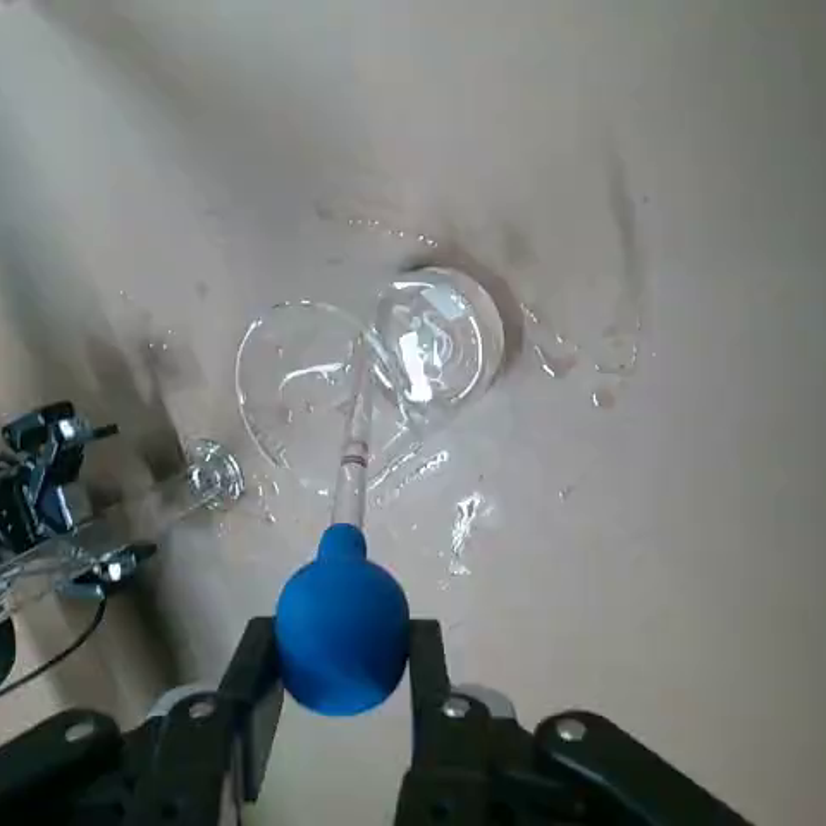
Tell me how to nudge the arm so it's aiming right at the pipette at pixel <339, 620>. I need it in mm.
=> Left 0 mm / up 15 mm.
Estimate the distance from the camera to the pipette at pixel <339, 620>. I need it in mm.
=> 135 mm.
